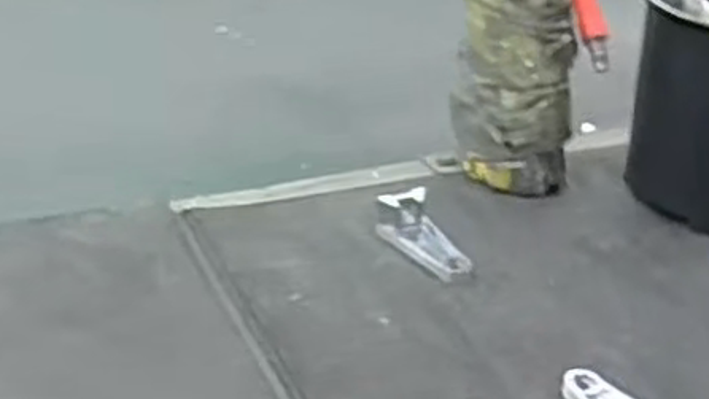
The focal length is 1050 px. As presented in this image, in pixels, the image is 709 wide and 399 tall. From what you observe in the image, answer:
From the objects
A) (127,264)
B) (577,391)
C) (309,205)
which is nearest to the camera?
(577,391)

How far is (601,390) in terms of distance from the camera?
2.132ft

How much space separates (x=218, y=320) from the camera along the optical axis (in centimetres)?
71.5

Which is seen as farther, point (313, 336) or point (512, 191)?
point (512, 191)

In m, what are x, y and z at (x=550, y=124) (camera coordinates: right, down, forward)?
(0.164, -0.063, 0.873)

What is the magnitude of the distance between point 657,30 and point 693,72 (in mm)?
50

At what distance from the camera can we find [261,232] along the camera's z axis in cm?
82.5

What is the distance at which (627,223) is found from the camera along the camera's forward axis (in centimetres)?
85.8

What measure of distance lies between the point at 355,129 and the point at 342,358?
452mm

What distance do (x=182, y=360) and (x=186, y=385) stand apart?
0.025m

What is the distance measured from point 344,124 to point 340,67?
0.164 meters

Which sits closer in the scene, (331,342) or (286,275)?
(331,342)

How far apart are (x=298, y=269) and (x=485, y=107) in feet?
0.726

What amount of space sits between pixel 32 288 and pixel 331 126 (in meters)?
0.465

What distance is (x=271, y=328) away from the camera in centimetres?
71.0

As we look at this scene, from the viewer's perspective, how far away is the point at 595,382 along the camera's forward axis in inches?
25.80

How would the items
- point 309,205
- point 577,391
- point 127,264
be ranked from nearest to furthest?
point 577,391
point 127,264
point 309,205

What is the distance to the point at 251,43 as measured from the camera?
1.316m

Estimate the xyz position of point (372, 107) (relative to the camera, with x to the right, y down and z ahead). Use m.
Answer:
(0.021, -0.103, 1.184)

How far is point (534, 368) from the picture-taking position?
26.94 inches

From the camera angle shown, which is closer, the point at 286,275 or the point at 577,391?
the point at 577,391

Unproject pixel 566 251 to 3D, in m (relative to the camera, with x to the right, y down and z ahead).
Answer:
(0.166, 0.041, 0.815)

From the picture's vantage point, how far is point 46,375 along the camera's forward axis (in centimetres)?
65.3
